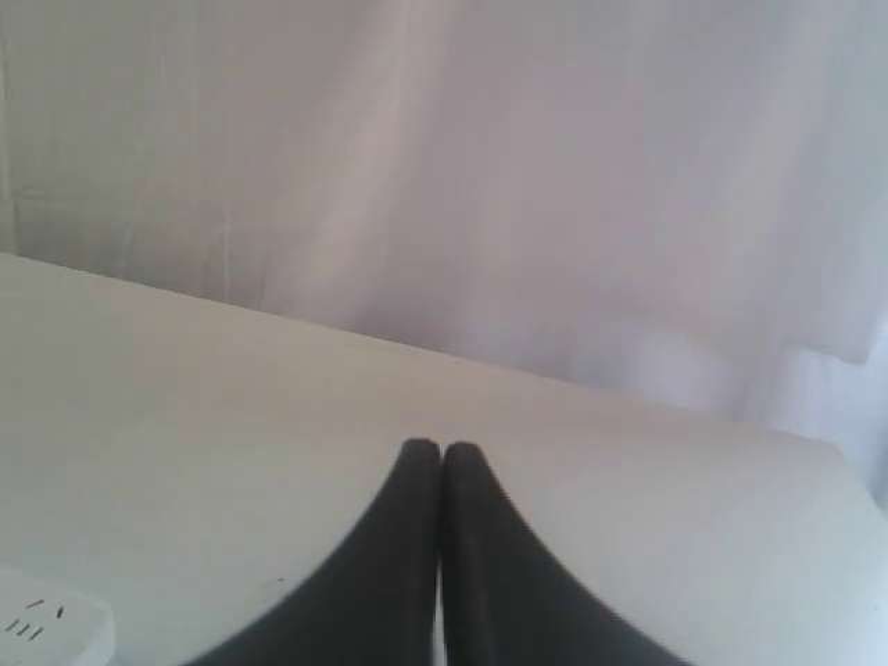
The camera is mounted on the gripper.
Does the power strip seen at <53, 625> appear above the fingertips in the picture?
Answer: no
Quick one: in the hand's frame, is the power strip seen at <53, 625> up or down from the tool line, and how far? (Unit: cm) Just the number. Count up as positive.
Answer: -18
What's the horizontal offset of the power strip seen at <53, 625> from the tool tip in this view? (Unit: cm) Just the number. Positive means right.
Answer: -18
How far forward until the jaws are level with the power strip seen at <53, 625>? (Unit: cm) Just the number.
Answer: 15
